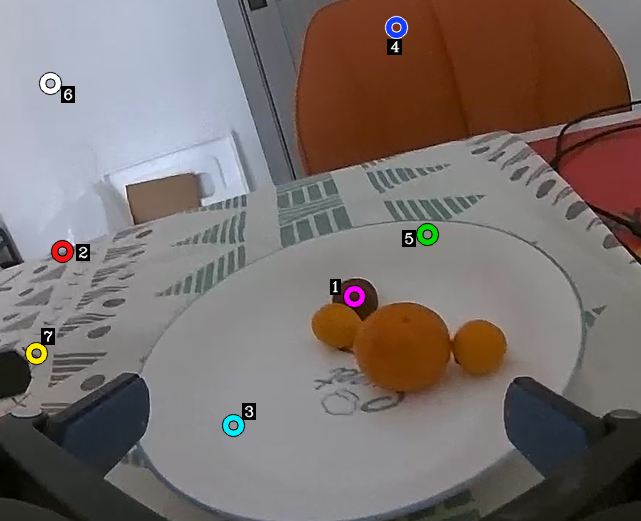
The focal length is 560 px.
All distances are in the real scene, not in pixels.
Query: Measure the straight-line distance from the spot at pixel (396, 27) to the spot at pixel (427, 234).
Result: 20.8 inches
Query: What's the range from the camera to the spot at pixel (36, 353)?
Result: 14.2 inches
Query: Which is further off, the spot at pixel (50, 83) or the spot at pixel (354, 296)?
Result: the spot at pixel (50, 83)
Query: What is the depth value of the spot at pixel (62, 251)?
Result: 22.1 inches
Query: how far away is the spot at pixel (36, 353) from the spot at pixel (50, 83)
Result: 60.5 inches
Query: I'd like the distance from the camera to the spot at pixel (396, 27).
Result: 28.8 inches
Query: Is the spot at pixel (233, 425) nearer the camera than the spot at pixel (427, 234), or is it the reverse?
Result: the spot at pixel (233, 425)
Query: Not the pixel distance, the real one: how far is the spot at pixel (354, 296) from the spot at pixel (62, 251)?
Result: 15.7 inches
